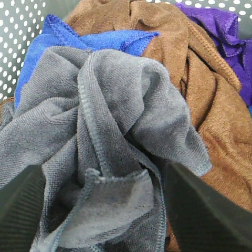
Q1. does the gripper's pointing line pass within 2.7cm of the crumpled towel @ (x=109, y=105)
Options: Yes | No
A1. Yes

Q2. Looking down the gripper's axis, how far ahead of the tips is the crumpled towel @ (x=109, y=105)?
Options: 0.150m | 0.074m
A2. 0.074m

